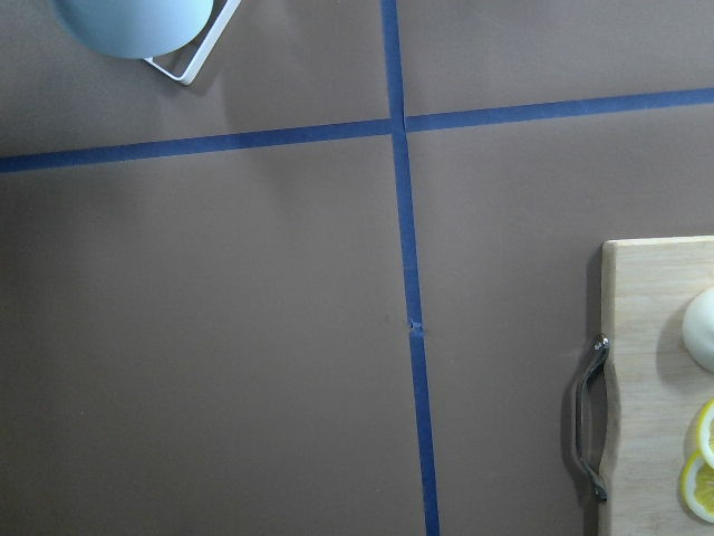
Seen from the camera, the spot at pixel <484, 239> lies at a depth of 13.6 in.
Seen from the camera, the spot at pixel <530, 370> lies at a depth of 14.0 in.
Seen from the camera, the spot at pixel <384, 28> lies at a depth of 12.9 in.
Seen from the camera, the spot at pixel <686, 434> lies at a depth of 13.6 in.
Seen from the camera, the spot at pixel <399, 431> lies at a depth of 14.3 in.
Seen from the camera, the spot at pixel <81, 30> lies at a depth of 9.0 in.
